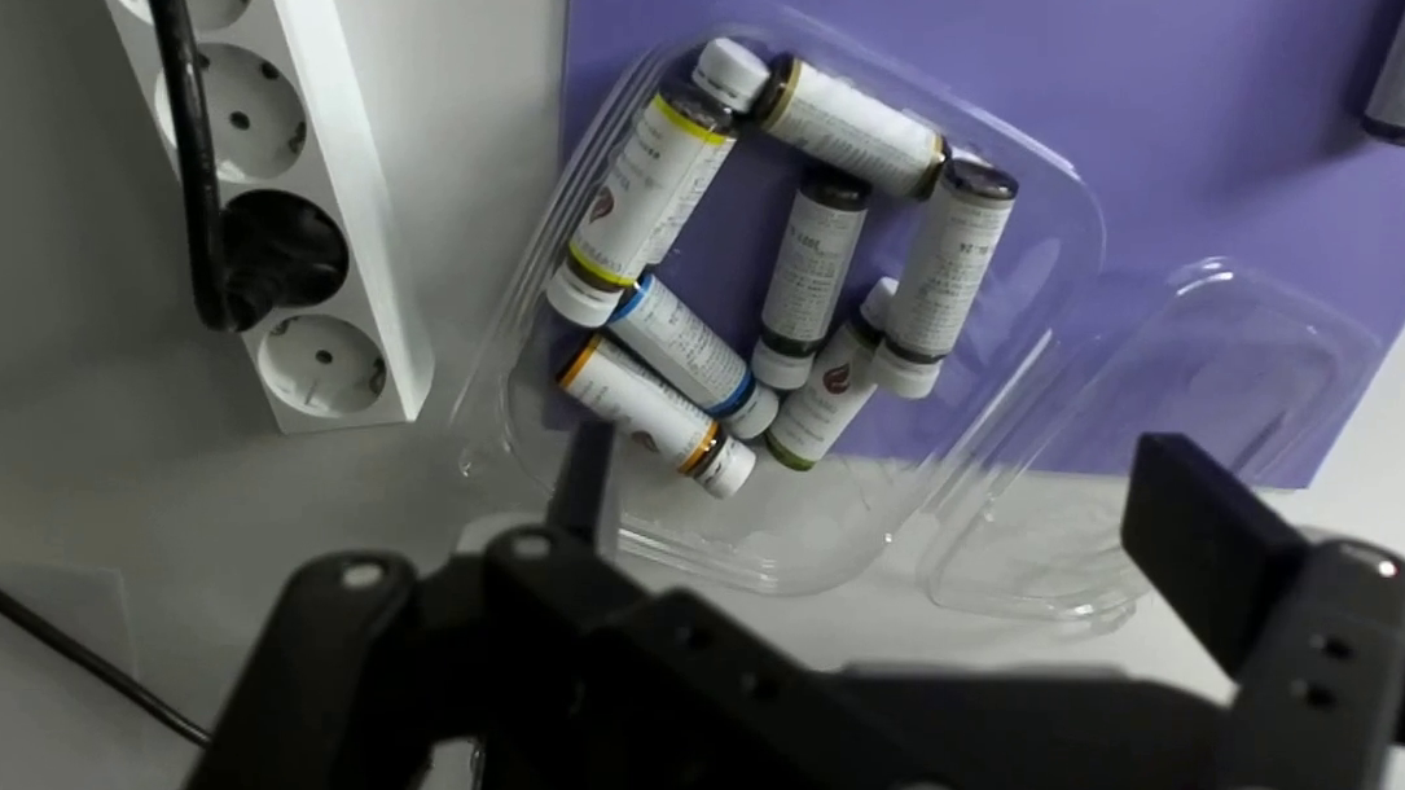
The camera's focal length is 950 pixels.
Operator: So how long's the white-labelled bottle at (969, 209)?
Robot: About 3.2 inches, I think.
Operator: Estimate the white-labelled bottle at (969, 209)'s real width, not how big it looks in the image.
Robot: Roughly 1.0 inches.
